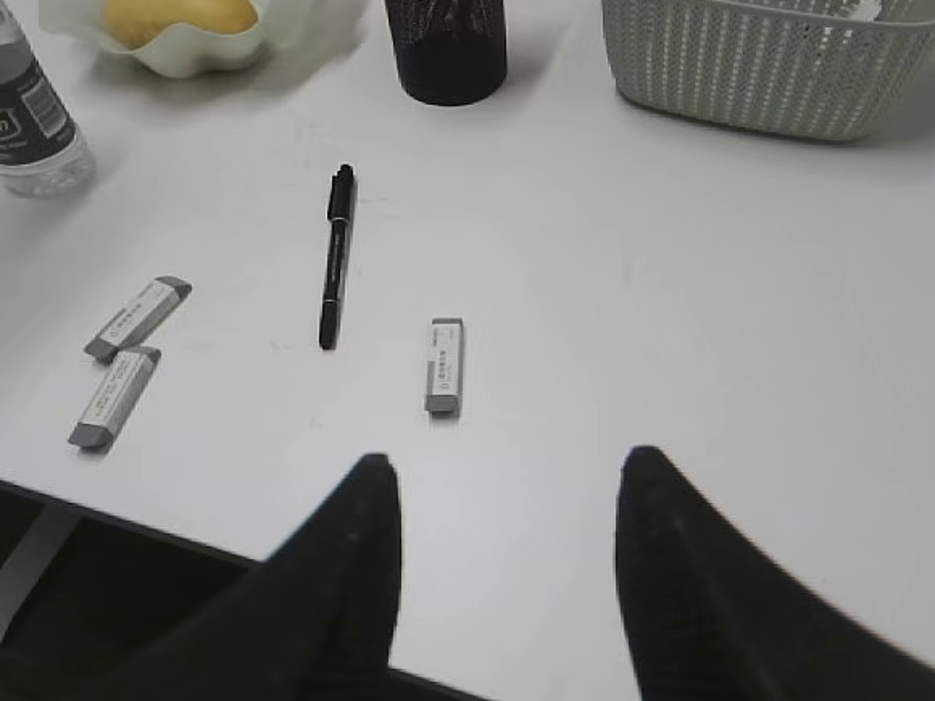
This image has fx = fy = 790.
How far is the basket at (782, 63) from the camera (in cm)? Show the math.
Real size ≈ 17.2 cm
Opposite edges: (611, 66), (918, 66)
Apparent size = 918 - 611 = 307 px
Depth = focal length * real size / apparent size = 790 * 17.2 / 307 = 44.3 cm
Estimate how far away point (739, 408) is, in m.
0.38
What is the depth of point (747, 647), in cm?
7.1
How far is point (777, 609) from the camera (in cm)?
7.7
